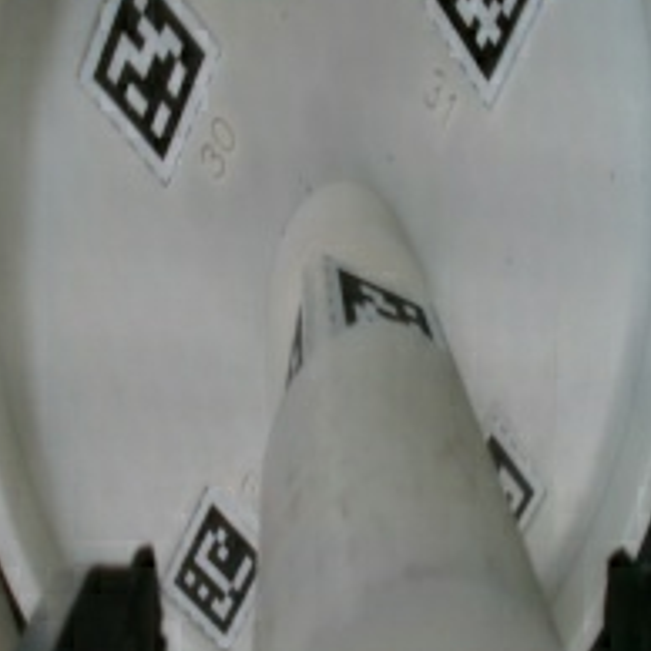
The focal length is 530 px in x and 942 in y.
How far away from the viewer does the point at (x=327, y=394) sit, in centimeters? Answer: 8
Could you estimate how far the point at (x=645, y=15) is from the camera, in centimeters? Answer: 14
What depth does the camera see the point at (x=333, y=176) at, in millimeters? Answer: 148
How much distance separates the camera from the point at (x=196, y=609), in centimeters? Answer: 17
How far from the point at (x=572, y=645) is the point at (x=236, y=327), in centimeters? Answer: 12
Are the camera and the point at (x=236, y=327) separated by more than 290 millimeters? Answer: no
